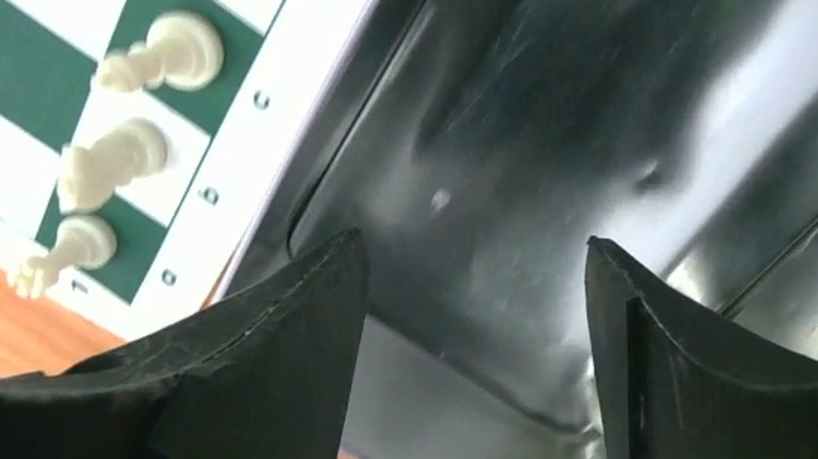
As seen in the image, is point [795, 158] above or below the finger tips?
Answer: above
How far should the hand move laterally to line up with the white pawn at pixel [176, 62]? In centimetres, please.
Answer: left by 7.6 cm
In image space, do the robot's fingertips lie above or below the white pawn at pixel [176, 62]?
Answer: below
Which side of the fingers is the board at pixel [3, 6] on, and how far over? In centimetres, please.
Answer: left by 13.3 cm
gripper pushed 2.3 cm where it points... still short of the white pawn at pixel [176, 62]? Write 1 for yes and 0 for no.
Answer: 1
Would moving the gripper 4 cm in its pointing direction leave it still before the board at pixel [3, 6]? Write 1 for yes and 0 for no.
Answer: 1
